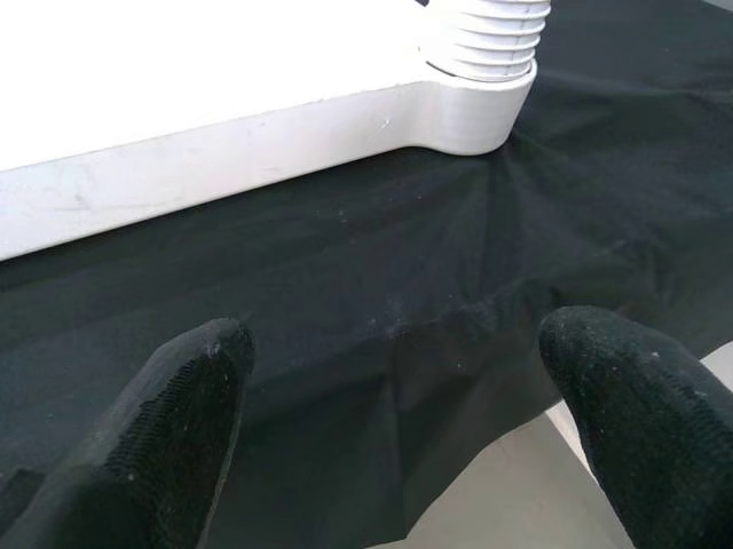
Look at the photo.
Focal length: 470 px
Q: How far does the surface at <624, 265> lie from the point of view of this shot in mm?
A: roughly 225 mm
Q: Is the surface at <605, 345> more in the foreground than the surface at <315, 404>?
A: yes
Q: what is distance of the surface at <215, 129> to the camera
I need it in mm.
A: roughly 192 mm
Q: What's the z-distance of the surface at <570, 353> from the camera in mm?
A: roughly 90 mm
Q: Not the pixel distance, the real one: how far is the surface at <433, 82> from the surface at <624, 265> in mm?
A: roughly 129 mm
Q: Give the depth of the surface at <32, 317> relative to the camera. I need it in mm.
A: roughly 179 mm
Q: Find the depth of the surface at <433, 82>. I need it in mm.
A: roughly 223 mm
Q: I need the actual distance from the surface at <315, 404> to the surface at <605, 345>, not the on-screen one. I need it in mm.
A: roughly 115 mm
